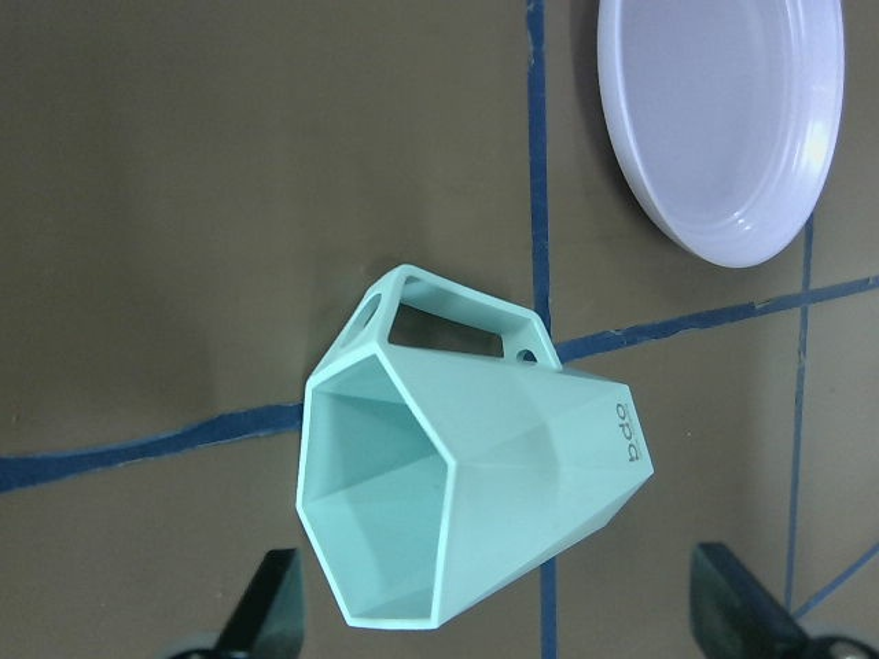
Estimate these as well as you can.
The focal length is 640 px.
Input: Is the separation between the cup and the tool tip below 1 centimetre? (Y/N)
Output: N
